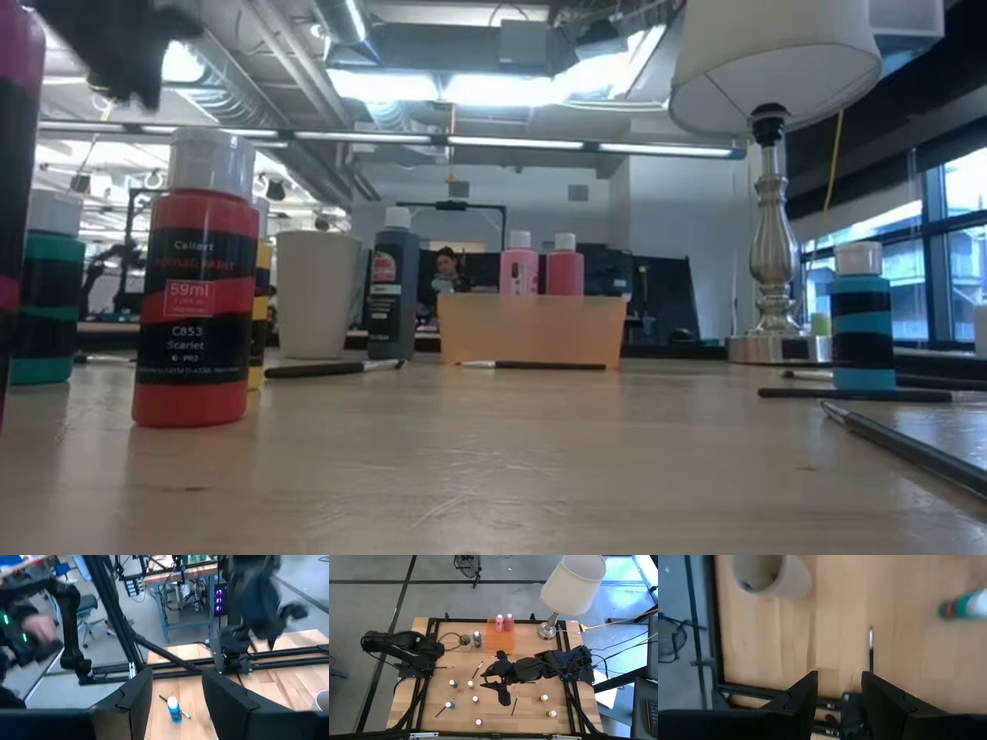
Prompt: Straight-line distance, gripper fingertips to the teal-capped pot at x=966, y=606? Measure in cm. Format: JSON
Response: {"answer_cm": 17.8}

